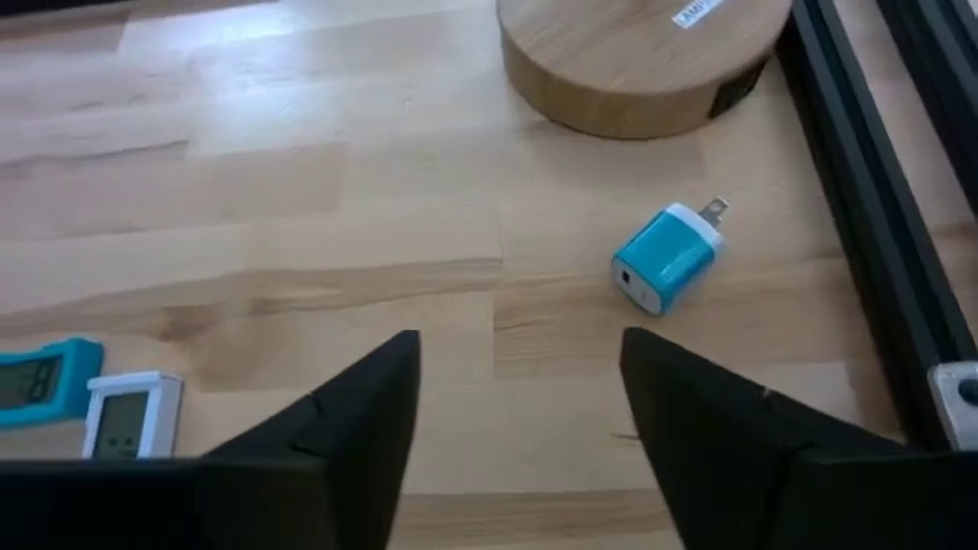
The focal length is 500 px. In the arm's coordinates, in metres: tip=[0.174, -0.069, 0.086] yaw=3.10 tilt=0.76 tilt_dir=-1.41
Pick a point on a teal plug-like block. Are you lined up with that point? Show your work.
Teal plug-like block: pixel (667, 257)
Going straight down, the gripper lands at: (557, 410)
Error right in the image ~ 0.046 m
Error up in the image ~ 0.054 m
Image right, in the arm's axes = (cos(yaw), sin(yaw)) = (cos(3.10), sin(3.10)) = (-0.999, 0.042)
Image up, in the arm's axes = (-sin(yaw), cos(yaw)) = (-0.042, -0.999)
Move = error right * image right + error up * image up = 0.046 * (-0.999, 0.042) + 0.054 * (-0.042, -0.999) = (-0.048, -0.052) m
New position = tip + move = (0.174, -0.069) + (-0.048, -0.052) = (0.126, -0.121) m
Distance to move = sqrt((-0.048)**2 + (-0.052)**2) = 0.071 m
Lined up (within 0.02 m)? 0.071 >= 0.02, so no
